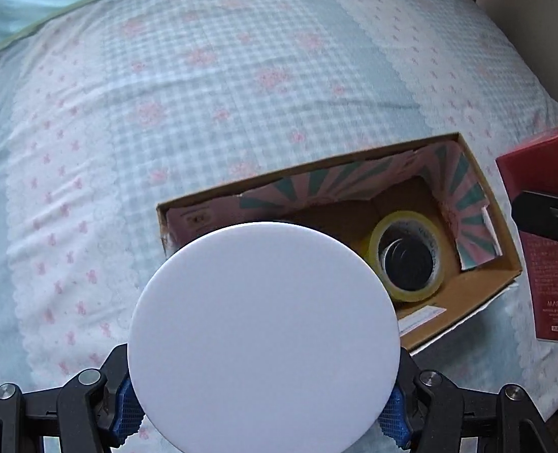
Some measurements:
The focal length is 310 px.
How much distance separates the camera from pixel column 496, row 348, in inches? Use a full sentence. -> Pixel column 496, row 348 sits 12.5 inches from the camera.
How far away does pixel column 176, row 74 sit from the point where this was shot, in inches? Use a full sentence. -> Pixel column 176, row 74 lies at roughly 15.0 inches from the camera.
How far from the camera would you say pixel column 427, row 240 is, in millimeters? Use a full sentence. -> The range from the camera to pixel column 427, row 240 is 318 millimeters.
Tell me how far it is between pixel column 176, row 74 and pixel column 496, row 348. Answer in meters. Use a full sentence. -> The Euclidean distance from pixel column 176, row 74 to pixel column 496, row 348 measures 0.571 meters.
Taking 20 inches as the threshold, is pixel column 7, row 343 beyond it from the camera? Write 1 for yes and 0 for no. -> 0
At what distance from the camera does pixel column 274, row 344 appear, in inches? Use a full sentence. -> Pixel column 274, row 344 lies at roughly 2.5 inches from the camera.
